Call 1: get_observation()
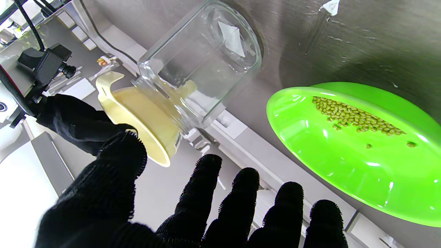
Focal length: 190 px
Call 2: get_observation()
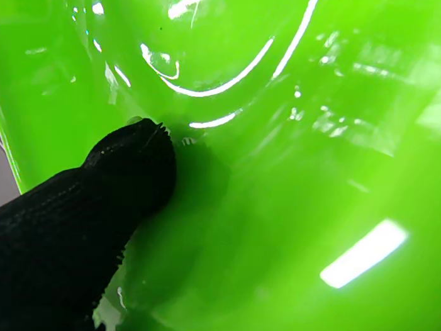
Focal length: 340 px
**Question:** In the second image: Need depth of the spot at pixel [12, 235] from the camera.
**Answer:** Approx. 5.6 cm

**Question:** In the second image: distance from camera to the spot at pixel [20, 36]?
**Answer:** Approx. 12.3 cm

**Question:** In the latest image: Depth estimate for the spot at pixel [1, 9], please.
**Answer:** Approx. 11.9 cm

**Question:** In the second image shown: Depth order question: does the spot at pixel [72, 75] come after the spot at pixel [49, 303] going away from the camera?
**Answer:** Yes

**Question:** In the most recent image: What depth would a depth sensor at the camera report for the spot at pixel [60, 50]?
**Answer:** Approx. 13.0 cm

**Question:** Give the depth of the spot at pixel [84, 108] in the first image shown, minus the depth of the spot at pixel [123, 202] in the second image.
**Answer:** 17.8 cm

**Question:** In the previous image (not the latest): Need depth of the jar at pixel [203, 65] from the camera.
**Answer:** Approx. 22.1 cm

